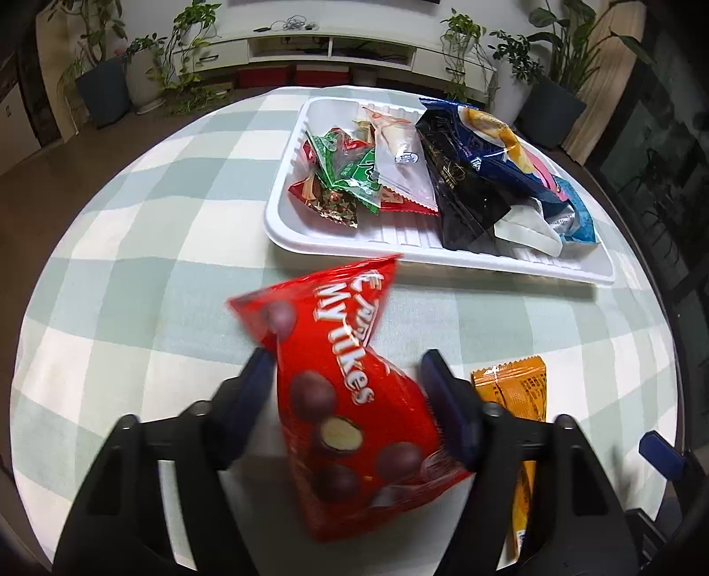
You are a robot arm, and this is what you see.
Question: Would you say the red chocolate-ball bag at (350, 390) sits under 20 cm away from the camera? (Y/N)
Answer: Y

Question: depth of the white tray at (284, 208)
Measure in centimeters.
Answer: 14.8 cm

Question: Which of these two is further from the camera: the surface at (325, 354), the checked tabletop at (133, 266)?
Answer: The checked tabletop at (133, 266)

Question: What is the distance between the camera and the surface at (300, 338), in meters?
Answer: 0.097 m

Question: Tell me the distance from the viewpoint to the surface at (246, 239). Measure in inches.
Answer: 6.4 in

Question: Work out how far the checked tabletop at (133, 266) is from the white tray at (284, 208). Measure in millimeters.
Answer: 107 mm

